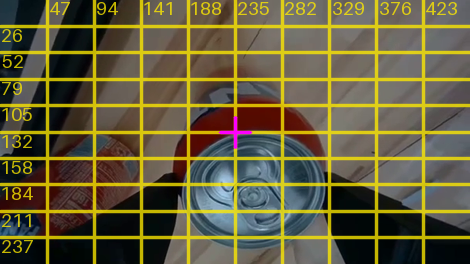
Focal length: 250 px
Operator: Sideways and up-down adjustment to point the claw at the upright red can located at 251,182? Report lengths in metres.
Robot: 0.001 m right and 0.007 m up
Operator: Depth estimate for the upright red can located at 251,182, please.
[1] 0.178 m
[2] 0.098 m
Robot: 2
